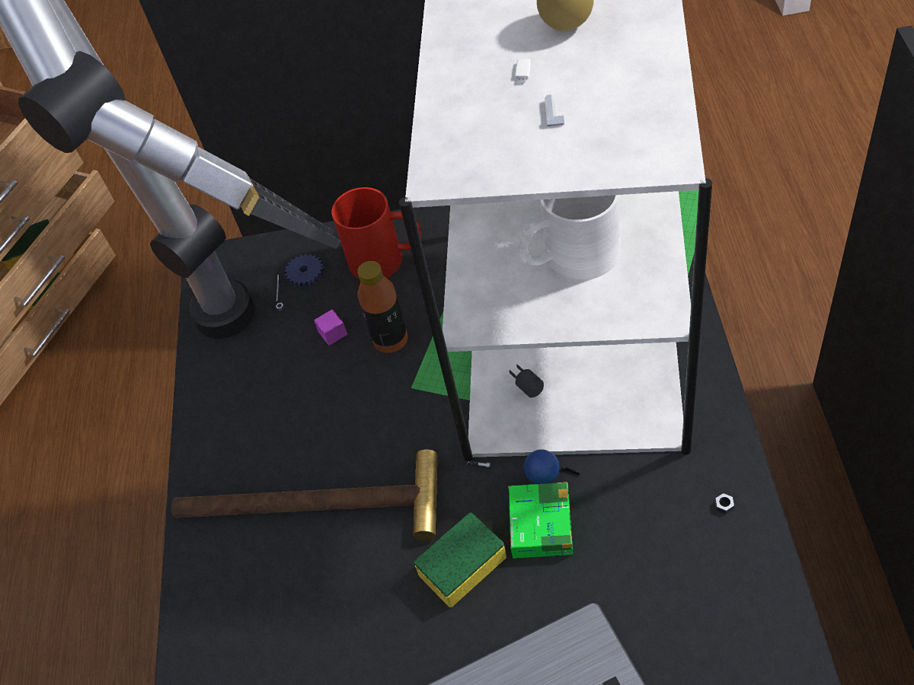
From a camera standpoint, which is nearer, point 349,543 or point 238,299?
point 349,543

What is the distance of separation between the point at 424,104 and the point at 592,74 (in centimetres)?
16.5

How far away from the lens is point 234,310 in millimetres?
1476

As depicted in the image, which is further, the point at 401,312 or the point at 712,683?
the point at 401,312

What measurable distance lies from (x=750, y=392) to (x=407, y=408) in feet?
3.262

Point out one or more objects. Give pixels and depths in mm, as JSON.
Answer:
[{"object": "ball", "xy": [541, 466], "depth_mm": 1259}]

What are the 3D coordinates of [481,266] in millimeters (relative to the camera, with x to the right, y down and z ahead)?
(28, -85, 1201)

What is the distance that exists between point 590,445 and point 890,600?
864mm

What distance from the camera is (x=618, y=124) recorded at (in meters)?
0.985

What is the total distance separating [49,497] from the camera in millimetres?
2210

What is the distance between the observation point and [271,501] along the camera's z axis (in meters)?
1.299

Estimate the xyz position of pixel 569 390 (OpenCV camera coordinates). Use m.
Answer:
(0.143, 0.061, 1.355)

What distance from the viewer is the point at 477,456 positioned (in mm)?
1324

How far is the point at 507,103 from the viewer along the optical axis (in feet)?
3.354

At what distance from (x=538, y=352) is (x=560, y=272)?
0.241 m

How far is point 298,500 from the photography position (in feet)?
4.249

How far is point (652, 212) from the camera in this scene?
121.5 cm

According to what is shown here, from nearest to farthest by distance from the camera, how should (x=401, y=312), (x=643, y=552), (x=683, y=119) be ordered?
(x=683, y=119) → (x=643, y=552) → (x=401, y=312)
